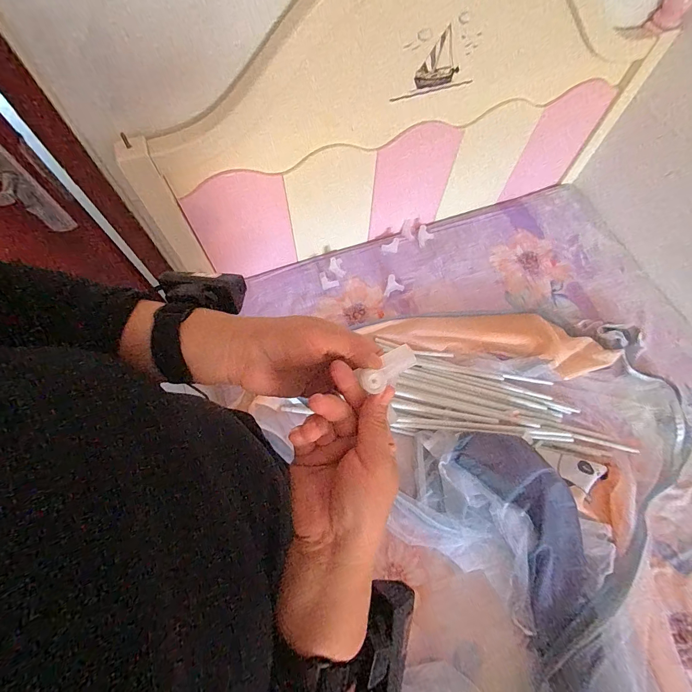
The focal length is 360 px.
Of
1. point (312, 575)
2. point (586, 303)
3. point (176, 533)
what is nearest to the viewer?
point (312, 575)

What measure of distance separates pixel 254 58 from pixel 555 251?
1.011m

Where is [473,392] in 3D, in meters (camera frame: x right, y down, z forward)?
(0.339, 0.123, 0.948)

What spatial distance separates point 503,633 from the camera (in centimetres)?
75.2

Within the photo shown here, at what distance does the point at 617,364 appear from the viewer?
981 mm

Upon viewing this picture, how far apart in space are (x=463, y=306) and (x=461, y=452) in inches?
17.19

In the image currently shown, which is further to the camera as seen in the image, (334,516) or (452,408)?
(452,408)

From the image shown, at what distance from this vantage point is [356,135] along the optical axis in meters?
0.820

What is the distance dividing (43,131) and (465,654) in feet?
4.380

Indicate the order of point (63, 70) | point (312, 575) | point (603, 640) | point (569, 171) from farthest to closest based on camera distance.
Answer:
point (569, 171) > point (603, 640) > point (63, 70) > point (312, 575)

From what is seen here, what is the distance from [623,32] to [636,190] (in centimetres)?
45.0

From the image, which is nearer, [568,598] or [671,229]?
[568,598]

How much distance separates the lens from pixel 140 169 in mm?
706

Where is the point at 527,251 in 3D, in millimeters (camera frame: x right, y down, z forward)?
(595, -308, 1164)

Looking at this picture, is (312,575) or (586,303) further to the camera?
(586,303)

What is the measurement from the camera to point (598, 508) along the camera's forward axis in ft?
2.650

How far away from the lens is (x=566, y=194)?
1257 mm

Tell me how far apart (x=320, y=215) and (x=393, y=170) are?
23.1 cm

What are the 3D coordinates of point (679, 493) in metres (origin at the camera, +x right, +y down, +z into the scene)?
(0.822, 0.363, 0.876)

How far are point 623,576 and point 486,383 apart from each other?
1.577 ft

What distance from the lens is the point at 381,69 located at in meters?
0.711

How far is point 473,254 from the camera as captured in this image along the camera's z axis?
115.6 cm

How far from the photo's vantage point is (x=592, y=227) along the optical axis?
1.230m
